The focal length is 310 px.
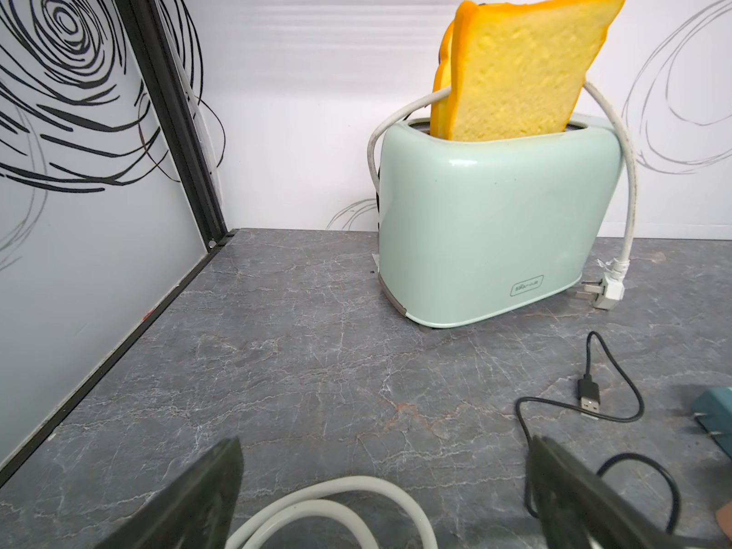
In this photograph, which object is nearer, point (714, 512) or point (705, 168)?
point (714, 512)

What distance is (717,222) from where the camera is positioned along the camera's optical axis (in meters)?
0.434

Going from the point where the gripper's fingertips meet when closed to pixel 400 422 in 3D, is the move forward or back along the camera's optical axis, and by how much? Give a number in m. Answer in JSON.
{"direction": "forward", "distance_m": 0.133}

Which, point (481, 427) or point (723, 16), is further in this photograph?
point (723, 16)

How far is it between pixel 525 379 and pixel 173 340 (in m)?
0.324

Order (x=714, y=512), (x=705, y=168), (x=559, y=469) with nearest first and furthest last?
(x=559, y=469), (x=714, y=512), (x=705, y=168)

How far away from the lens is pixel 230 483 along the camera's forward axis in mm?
90

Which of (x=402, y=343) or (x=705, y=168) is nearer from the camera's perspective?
(x=402, y=343)

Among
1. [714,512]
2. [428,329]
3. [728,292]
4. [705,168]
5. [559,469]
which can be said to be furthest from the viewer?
[705,168]

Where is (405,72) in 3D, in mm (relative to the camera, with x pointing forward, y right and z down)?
(407, 53, -251)

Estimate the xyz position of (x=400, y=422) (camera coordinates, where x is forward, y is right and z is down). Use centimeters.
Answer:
(22.7, 2.7, 10.3)

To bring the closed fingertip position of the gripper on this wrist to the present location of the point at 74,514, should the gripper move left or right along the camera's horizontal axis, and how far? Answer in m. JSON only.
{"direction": "left", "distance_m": 0.181}

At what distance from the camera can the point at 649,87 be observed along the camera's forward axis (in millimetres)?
369

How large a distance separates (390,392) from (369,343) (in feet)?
0.176

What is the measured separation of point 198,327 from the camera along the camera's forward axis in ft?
1.041

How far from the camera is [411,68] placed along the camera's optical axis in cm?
40.2

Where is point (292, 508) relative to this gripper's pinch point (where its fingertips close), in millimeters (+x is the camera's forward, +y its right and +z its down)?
(83, -47, 75)

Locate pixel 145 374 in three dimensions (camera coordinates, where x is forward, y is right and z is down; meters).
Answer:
(0.275, -0.188, 0.081)

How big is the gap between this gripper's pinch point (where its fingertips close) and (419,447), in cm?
13.7

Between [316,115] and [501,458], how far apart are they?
0.447 meters

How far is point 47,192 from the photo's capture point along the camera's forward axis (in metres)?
0.310

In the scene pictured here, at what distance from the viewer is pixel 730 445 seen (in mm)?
192

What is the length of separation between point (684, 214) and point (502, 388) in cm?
45.1

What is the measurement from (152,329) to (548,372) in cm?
37.6

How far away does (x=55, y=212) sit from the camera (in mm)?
316

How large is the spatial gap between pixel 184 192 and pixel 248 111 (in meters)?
0.154

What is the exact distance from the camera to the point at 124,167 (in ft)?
1.295
